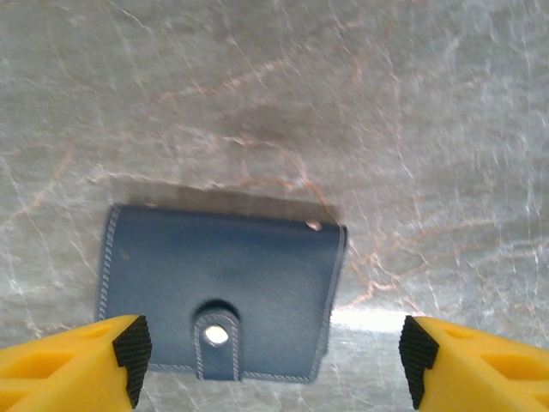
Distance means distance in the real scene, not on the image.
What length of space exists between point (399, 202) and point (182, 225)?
10.3cm

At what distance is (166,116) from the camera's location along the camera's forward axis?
0.492 ft

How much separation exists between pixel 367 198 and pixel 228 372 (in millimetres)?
104

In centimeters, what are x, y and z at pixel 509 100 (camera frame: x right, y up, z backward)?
(11.2, 5.0, -15.6)

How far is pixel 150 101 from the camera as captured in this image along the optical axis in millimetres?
148

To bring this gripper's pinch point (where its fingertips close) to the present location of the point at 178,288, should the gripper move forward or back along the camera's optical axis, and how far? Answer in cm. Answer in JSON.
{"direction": "forward", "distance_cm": 5.4}

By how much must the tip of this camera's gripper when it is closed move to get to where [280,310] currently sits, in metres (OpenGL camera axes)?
(0.003, -0.012, -0.058)

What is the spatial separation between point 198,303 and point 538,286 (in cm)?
17.7

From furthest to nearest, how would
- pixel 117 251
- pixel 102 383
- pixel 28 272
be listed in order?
pixel 28 272
pixel 117 251
pixel 102 383

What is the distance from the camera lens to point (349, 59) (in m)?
0.149

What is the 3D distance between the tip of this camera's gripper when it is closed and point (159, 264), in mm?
71

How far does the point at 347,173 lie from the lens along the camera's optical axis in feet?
0.524

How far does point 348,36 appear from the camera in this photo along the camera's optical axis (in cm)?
14.7

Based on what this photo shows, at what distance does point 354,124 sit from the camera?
0.509 ft

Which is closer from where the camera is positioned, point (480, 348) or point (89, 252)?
point (480, 348)

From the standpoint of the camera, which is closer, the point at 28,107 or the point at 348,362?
the point at 28,107

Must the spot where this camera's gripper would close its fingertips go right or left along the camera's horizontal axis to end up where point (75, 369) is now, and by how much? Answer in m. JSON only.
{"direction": "left", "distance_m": 0.038}

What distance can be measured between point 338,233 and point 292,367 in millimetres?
68

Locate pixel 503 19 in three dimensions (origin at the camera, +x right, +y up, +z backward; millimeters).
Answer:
(103, 83, -148)

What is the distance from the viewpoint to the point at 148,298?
5.80 inches

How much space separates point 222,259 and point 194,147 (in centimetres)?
5.2

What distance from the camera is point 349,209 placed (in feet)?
0.537

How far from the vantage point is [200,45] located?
0.144 meters

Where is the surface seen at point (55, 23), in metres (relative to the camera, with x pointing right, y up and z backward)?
(-0.090, 0.077, -0.140)

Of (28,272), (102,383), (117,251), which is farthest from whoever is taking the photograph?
(28,272)

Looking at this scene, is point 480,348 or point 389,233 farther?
point 389,233

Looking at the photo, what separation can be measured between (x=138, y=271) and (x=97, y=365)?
0.259 ft
